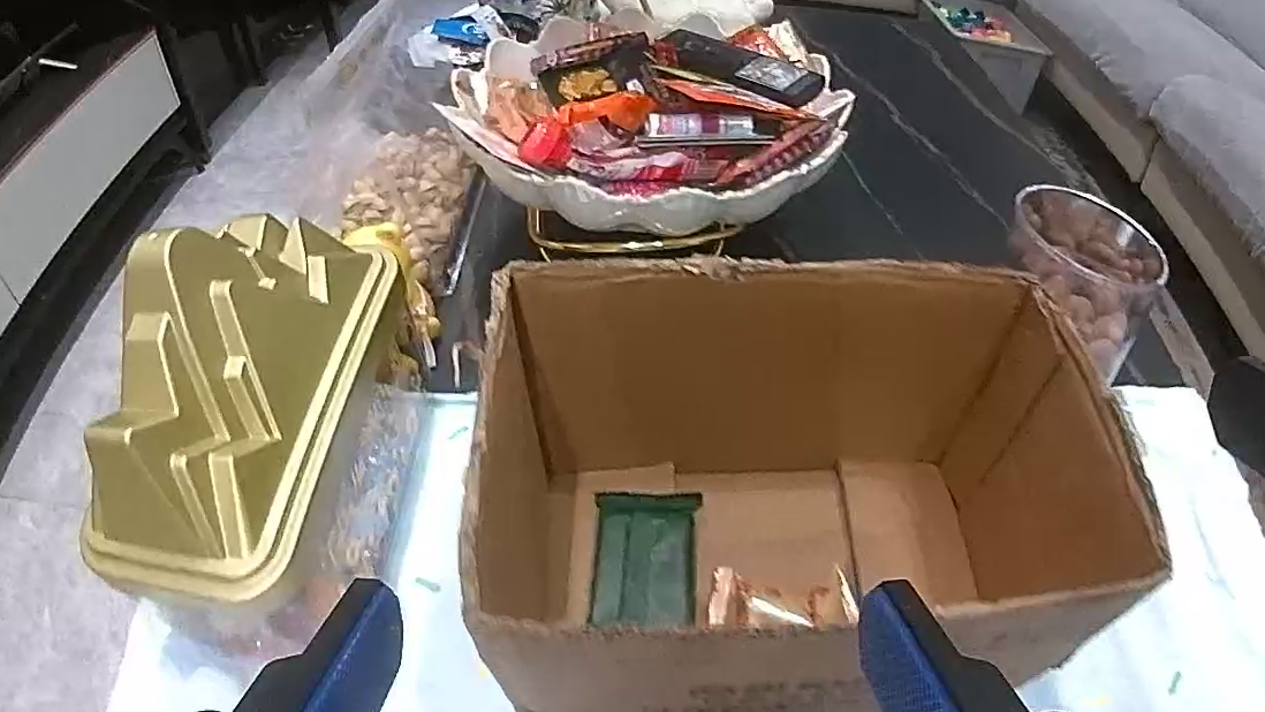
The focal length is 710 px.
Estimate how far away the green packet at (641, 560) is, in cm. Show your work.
True span ≈ 4.8 cm
Endpoints: (594, 558), (694, 563)
Apparent span = √((694 − 594)² + (563 − 558)²) = 100 px
Depth = focal length × true span / apparent span = 710 × 4.8 / 100 = 34.1 cm
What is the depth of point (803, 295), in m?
0.280
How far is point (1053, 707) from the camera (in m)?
0.293
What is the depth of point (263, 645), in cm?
29.8
